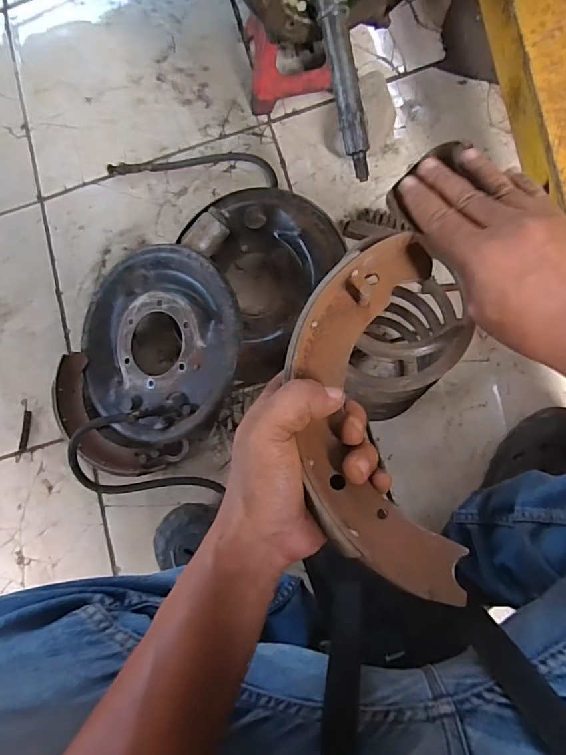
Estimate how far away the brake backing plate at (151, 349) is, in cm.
67.2
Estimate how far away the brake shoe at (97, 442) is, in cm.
71.4
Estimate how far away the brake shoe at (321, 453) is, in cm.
28.9
